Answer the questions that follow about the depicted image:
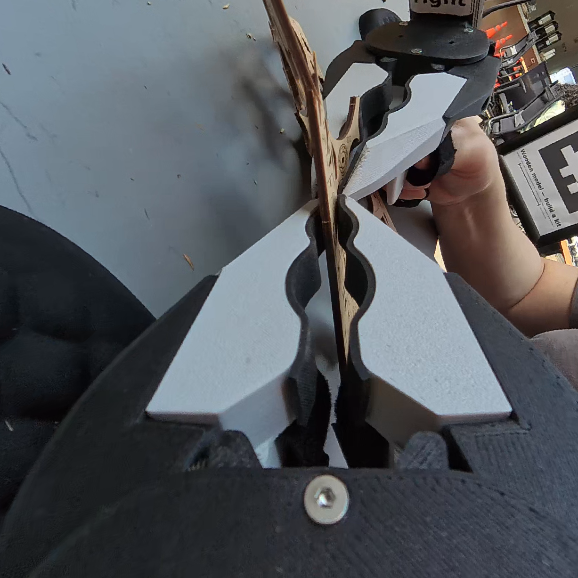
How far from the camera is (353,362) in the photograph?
7.5 centimetres

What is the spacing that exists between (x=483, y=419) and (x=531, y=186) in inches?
34.59

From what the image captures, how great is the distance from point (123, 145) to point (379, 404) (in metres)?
0.119

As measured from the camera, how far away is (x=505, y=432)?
61mm

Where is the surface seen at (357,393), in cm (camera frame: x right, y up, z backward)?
(1.5, -2.0, -7.8)

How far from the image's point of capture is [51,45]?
0.122 metres

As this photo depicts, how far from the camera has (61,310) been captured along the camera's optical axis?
0.313 ft

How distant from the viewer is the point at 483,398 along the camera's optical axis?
0.066 metres

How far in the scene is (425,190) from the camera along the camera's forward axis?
275 mm

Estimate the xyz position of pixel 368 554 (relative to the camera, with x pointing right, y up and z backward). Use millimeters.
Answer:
(10, -31, -49)

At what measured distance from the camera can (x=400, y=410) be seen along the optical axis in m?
0.069

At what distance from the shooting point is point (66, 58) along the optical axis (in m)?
0.125

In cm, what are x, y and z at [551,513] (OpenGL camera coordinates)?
(3.6, -3.0, -5.2)

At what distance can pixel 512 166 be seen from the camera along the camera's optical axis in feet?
2.480
